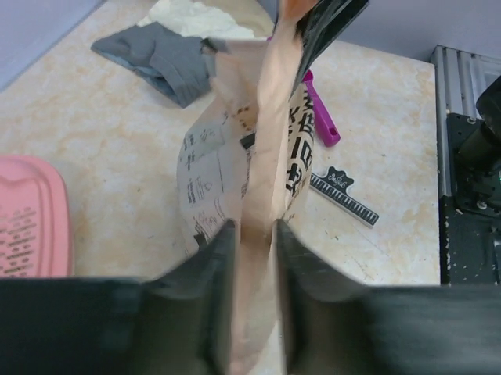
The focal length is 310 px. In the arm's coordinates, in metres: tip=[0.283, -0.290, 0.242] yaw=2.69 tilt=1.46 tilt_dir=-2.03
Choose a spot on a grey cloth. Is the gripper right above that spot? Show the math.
Grey cloth: pixel (167, 58)
Going straight down, the gripper lands at: (256, 227)
Error right in the image ≈ -0.137 m
Error up in the image ≈ 0.362 m
Image right, in the arm's axes = (cos(yaw), sin(yaw)) = (cos(2.69), sin(2.69)) = (-0.900, 0.436)
Image up, in the arm's axes = (-sin(yaw), cos(yaw)) = (-0.436, -0.900)
Move = error right × image right + error up × image up = -0.137 × (-0.900, 0.436) + 0.362 × (-0.436, -0.900) = (-0.035, -0.386) m
Target = tip + move = (0.283, -0.290) + (-0.035, -0.386) = (0.248, -0.676) m
Distance to move = √((-0.035)² + (-0.386)²) = 0.388 m
Lined up (within 0.02 m)? 0.388 ≥ 0.02, so no
